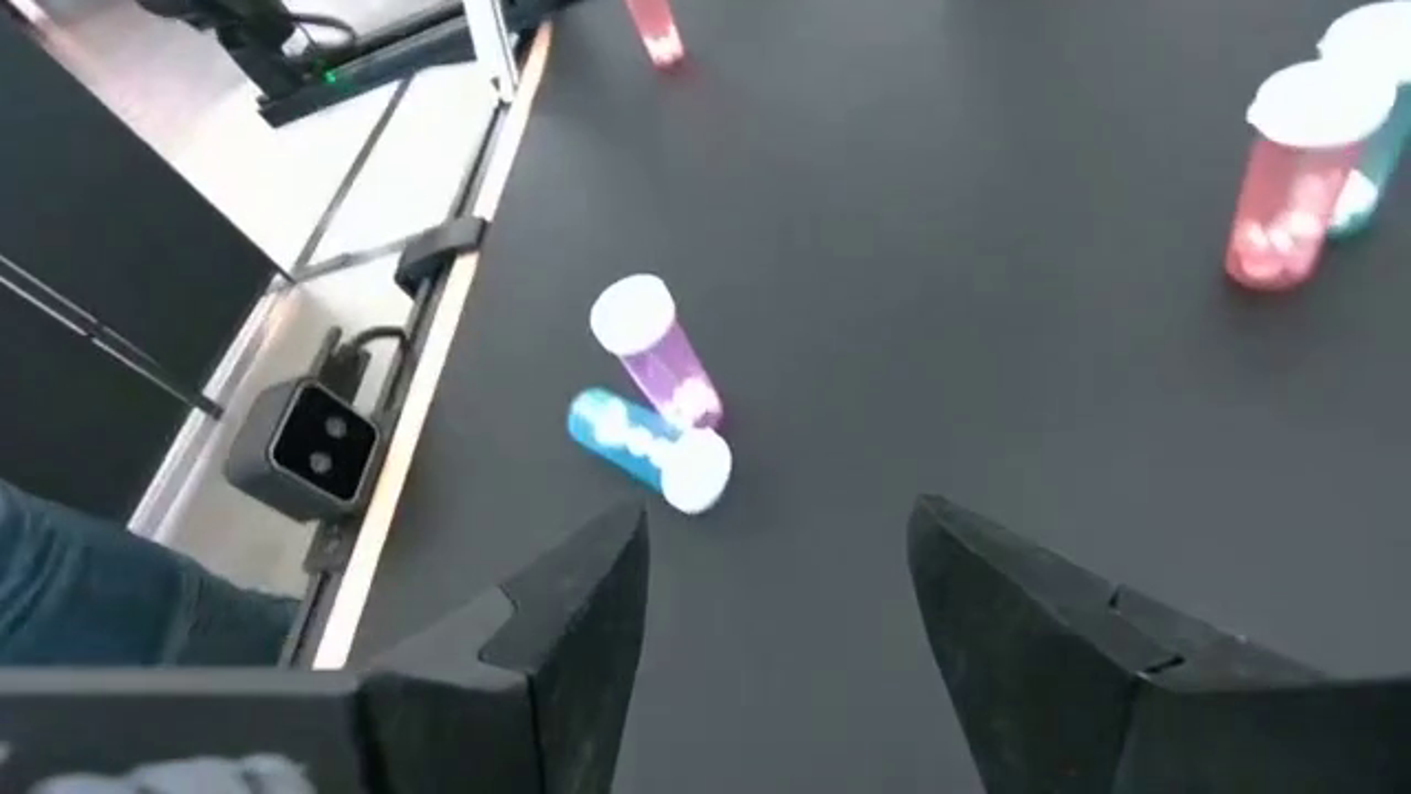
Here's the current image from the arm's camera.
- Is the white cap at 633,307 under 0.07 metres across? Answer yes or no.
- Yes
- Taking the pink bottle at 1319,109 as the fixed target, in which direction, right or left, must the white cap at 633,307 travel within the frame?
- Right
- For reaching the pink bottle, does the white cap at 633,307 go up or down in the picture?
- Up
